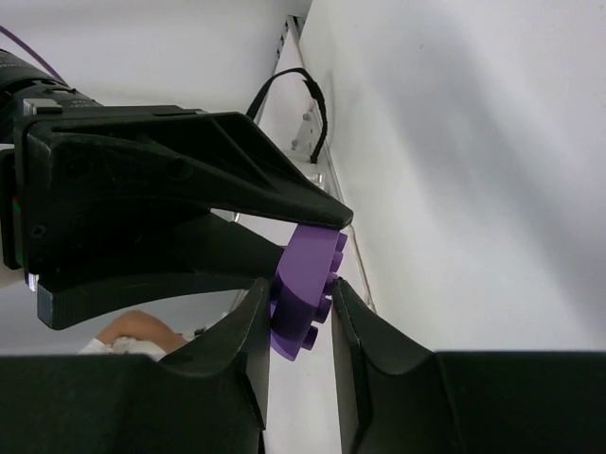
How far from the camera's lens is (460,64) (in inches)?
11.98

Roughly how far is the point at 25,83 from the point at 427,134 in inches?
11.64

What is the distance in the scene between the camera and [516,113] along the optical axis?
10.09 inches

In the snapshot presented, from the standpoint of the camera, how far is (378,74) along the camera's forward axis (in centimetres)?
41.8

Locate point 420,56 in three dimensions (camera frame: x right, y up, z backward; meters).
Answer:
(0.105, 0.167, -0.351)

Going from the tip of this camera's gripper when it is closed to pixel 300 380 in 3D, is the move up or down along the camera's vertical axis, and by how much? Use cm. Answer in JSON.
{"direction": "down", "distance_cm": 23.4}

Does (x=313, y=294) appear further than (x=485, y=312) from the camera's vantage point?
No

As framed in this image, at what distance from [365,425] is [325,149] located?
50.2cm

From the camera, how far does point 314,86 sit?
0.526 m

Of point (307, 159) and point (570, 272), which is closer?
point (570, 272)

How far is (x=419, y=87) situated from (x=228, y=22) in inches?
19.58

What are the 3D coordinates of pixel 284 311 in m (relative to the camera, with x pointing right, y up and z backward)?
(-0.009, -0.029, -0.135)

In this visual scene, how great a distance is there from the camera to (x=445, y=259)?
0.321 metres

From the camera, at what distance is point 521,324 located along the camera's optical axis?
0.831ft

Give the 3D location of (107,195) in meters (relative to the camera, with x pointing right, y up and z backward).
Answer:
(-0.070, 0.013, -0.128)

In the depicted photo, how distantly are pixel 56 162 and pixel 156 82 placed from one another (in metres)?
0.765

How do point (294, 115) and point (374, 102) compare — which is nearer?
point (374, 102)

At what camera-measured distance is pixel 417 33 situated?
0.355 metres

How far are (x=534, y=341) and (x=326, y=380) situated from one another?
34.9 cm

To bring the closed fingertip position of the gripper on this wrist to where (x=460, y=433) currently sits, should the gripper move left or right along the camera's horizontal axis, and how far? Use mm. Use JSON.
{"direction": "right", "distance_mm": 16}

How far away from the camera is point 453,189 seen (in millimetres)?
312

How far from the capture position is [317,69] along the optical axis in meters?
0.580

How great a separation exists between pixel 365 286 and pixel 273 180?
29.5cm

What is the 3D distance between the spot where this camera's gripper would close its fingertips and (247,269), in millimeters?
41

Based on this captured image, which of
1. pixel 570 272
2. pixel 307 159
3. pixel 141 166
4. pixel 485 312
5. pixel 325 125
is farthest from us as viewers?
pixel 307 159

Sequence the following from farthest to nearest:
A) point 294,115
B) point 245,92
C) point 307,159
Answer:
point 245,92, point 294,115, point 307,159

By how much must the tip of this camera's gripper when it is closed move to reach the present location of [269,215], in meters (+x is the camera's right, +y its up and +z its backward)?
(-0.014, 0.029, -0.009)
